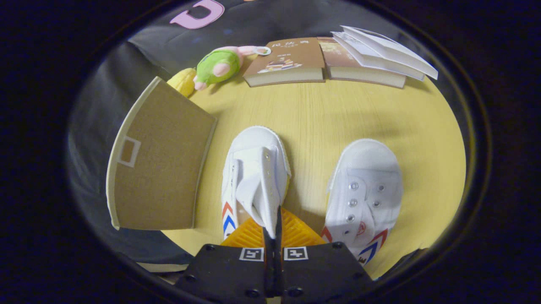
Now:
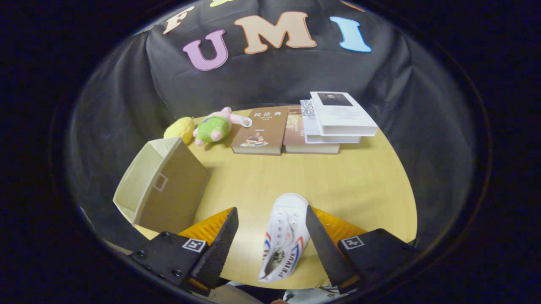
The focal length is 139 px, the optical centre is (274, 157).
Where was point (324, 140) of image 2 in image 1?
[386, 67]
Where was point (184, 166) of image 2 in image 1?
[168, 114]
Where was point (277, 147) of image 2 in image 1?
[317, 69]
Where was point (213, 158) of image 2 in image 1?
[221, 99]
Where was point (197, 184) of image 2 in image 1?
[196, 141]
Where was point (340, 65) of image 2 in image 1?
out of view
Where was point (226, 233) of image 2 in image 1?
on the gripper
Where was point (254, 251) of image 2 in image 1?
hidden
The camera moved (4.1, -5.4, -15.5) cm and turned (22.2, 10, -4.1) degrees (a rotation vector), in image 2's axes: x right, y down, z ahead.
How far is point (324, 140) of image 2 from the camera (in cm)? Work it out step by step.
In image 1: (386, 67)
Lens distortion: too large to triangulate
Estimated depth ≈ 37.3 cm
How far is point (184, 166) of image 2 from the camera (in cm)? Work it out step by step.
In image 1: (168, 114)
Lens distortion: too large to triangulate
Estimated depth ≈ 30.7 cm
